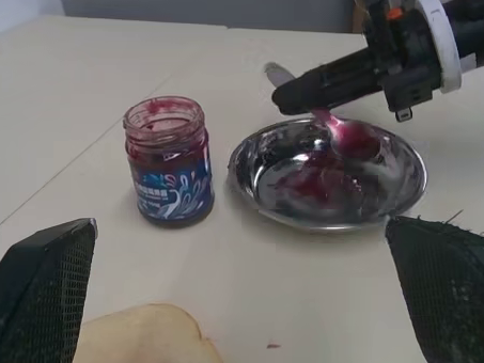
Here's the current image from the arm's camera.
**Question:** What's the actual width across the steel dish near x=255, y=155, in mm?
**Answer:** 138 mm

